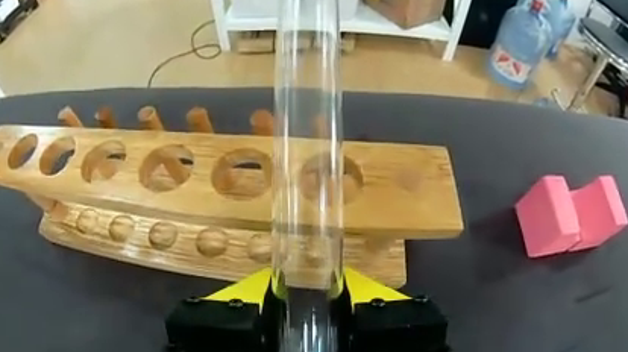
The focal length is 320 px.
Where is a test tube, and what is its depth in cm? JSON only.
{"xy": [308, 135], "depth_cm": 9.6}
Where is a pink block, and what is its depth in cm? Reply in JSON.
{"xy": [546, 211], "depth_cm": 15.9}
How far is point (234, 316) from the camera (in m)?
0.072
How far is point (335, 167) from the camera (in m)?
0.096
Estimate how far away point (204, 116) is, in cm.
13.9
